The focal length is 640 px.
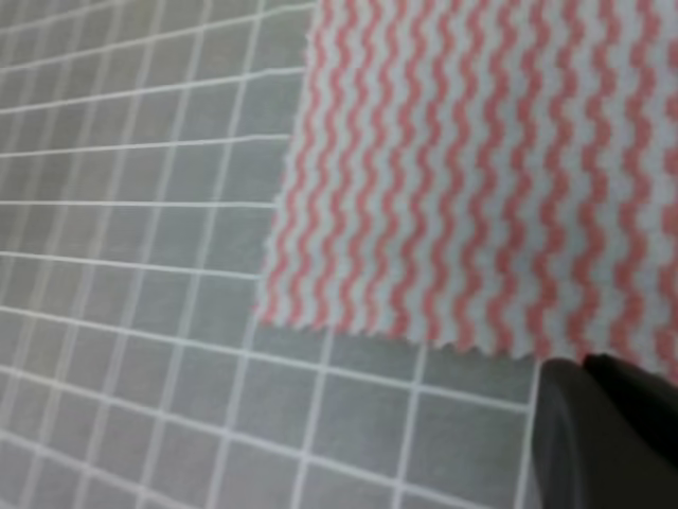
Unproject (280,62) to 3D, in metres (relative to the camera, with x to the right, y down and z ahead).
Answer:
(-0.026, -0.117, 0.359)

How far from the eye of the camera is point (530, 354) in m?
0.240

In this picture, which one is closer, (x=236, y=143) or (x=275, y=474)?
(x=275, y=474)

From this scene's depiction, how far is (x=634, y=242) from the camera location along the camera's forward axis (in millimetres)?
232

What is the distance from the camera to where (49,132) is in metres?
0.474

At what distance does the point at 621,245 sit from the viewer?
234 mm

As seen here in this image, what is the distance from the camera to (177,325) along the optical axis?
34.8 centimetres

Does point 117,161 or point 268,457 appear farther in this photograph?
point 117,161

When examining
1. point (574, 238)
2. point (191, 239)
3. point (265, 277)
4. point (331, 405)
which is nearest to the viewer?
point (574, 238)

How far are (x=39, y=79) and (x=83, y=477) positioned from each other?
313 mm

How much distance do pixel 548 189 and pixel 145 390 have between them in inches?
8.97

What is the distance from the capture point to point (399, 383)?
26.6 centimetres

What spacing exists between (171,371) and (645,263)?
23.1cm

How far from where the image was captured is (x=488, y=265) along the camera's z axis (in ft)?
0.848

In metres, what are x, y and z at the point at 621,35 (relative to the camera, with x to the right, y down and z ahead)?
(0.115, -0.093, 0.255)

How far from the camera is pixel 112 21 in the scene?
0.466 meters

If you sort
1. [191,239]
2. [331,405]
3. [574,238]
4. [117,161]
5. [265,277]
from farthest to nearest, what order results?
1. [117,161]
2. [191,239]
3. [265,277]
4. [331,405]
5. [574,238]

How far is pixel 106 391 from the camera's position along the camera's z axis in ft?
1.196

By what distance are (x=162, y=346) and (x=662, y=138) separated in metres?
0.255

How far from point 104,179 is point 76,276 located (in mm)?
65

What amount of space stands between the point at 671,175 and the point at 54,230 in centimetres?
36.8

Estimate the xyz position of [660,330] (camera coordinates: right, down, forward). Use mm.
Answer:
(113, 20, 220)

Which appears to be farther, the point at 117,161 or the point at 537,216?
the point at 117,161
